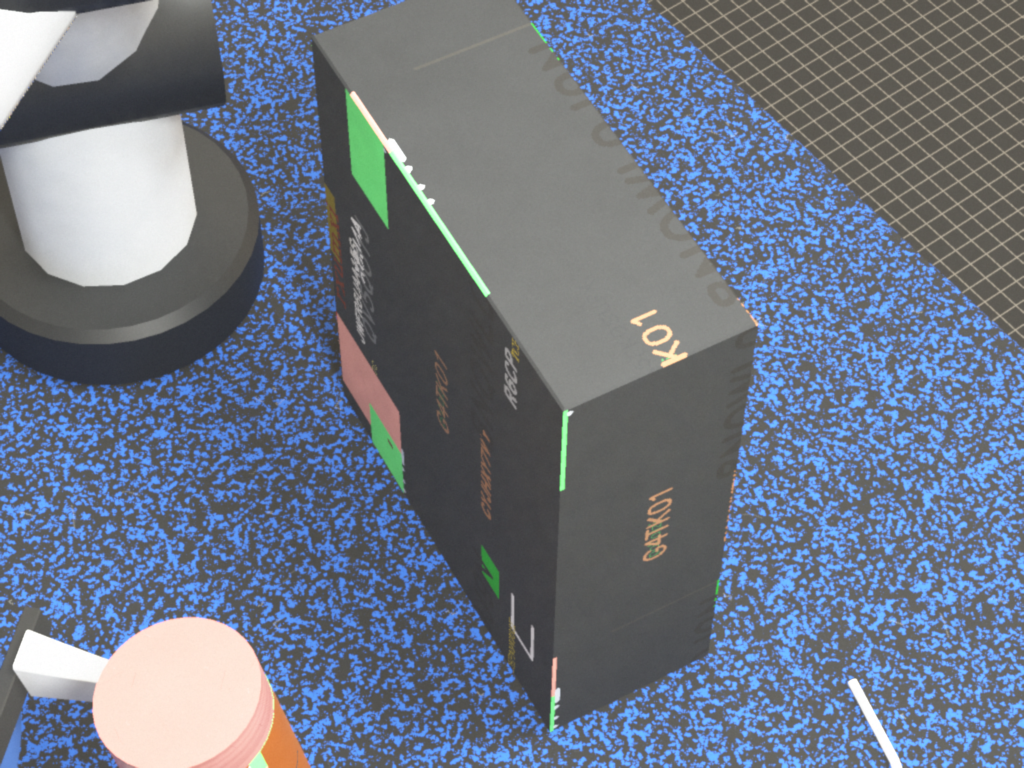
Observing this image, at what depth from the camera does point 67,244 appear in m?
0.893

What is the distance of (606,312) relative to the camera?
695 mm

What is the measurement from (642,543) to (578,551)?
28 millimetres

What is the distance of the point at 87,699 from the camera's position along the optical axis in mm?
729

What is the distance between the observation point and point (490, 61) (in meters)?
0.753

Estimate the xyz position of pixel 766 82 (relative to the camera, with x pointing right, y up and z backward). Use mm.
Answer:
(247, 292, -2279)

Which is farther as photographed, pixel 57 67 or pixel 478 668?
pixel 478 668

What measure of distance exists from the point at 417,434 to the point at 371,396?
4.7 centimetres

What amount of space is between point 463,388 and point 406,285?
0.041 m

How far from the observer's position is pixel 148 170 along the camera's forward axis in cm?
87.2

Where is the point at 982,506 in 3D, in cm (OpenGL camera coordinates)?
(18.0, -4.7, -89.8)

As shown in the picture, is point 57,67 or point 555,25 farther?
point 555,25

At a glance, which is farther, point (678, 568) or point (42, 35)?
point (678, 568)

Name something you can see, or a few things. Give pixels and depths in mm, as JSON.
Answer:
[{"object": "box", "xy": [531, 345], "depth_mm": 688}]

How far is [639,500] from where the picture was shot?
74.0cm

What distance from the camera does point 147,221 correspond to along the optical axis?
0.891 meters

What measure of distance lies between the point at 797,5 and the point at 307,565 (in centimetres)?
156.7

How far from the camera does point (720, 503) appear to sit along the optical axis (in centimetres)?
77.0
